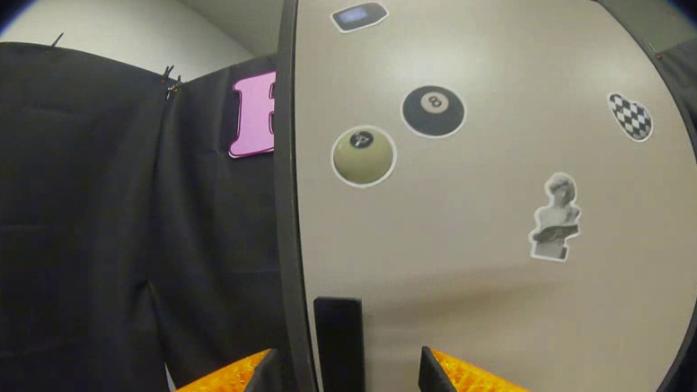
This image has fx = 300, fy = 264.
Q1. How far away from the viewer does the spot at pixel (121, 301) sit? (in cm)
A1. 71.0 cm

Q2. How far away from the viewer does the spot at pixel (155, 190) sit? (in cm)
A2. 89.6 cm

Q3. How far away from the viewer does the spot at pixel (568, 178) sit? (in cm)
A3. 15.8 cm

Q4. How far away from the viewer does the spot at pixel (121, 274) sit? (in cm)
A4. 74.4 cm

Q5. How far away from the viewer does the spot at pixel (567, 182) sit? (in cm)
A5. 15.7 cm

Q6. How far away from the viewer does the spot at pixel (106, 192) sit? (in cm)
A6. 73.7 cm

